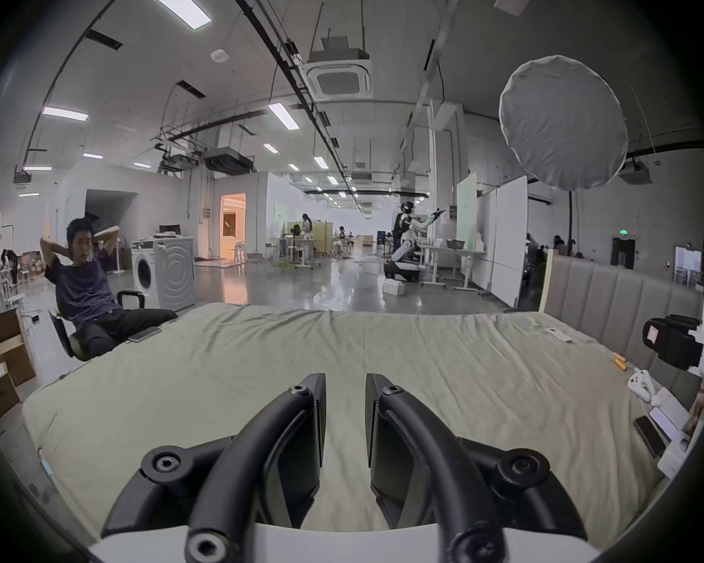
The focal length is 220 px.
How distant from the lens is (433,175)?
551.7 centimetres

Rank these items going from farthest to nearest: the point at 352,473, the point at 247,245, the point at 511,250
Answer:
1. the point at 247,245
2. the point at 511,250
3. the point at 352,473

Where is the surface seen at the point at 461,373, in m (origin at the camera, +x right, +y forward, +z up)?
(0.313, 0.558, -0.262)

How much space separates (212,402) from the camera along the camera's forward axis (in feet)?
1.285

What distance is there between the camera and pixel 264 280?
416.6cm

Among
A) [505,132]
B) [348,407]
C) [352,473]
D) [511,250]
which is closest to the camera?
[352,473]

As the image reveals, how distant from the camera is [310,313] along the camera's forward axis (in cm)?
103.3

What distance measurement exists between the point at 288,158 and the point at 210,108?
3.467m

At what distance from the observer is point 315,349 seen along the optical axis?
0.696 m

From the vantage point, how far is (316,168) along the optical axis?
7513 millimetres

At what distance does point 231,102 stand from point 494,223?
6.894m

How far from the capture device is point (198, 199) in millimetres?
5845

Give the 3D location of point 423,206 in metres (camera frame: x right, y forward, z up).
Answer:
(2.413, 7.003, 2.500)

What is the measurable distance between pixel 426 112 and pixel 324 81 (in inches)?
168.60

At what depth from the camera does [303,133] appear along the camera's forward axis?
19.689ft

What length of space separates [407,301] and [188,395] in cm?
283.8

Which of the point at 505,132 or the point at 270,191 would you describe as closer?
the point at 505,132

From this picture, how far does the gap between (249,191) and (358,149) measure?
4.107 m

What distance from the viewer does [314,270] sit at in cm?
524.9

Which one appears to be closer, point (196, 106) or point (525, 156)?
point (525, 156)

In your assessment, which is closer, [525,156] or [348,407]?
[348,407]

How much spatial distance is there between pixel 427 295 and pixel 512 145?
2.566 meters

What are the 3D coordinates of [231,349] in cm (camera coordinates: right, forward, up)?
(-38.8, 63.6, -22.2)
